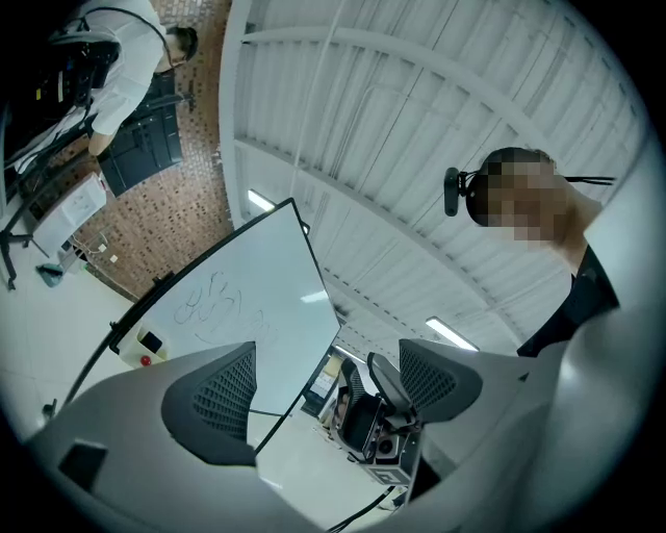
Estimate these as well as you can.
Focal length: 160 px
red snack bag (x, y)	Not in view.
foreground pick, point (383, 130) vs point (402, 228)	Point (383, 130).
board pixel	(239, 312)
